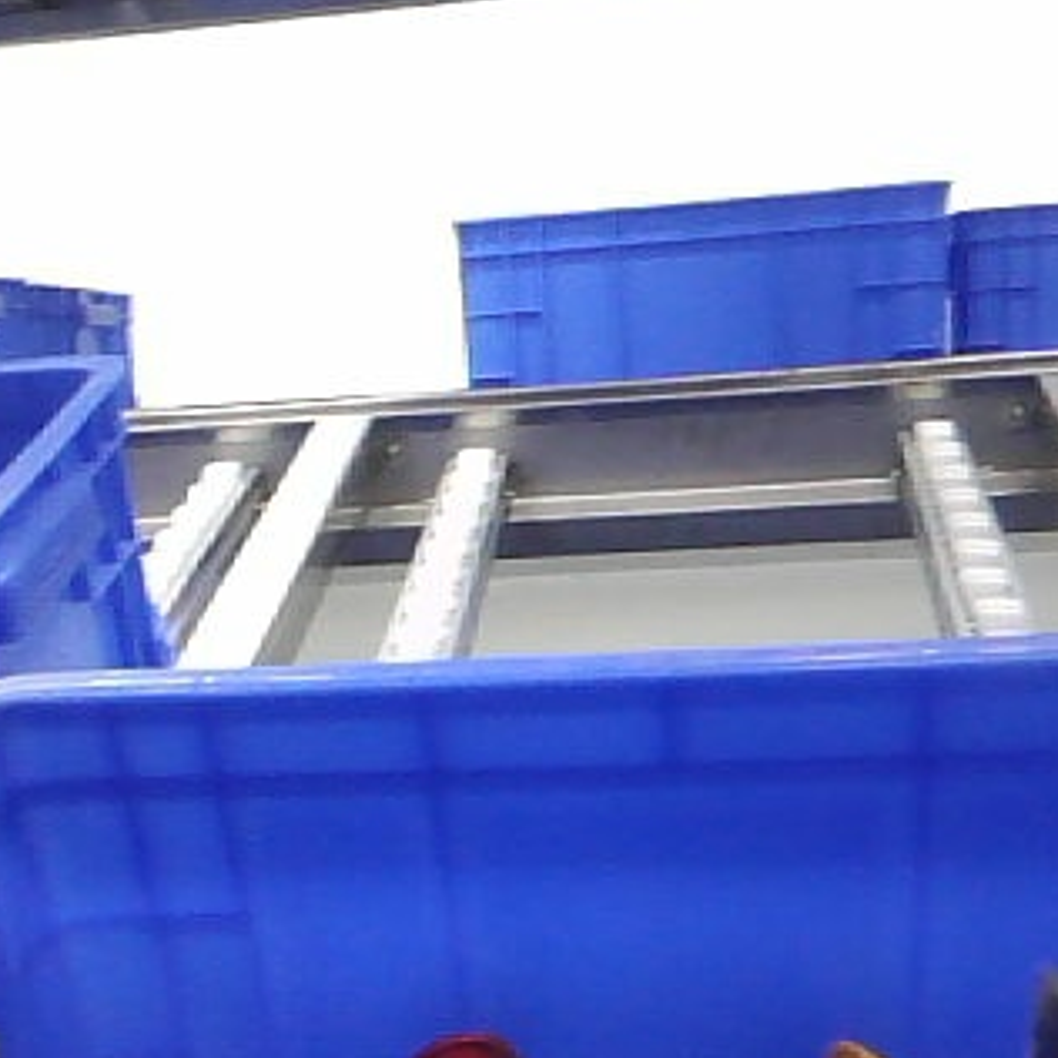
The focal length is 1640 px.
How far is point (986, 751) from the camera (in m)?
0.456
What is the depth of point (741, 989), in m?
0.504
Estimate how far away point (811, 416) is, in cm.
110.7
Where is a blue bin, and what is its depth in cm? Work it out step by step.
Location: (781, 282)
Opposite edges: (468, 308), (945, 267)
Apparent span = √((945 - 468)² + (308 - 267)²) = 479 px
Real span ≈ 41.7 cm
Distance = focal length · real span / apparent span = 1640 · 41.7 / 479 = 142.8 cm
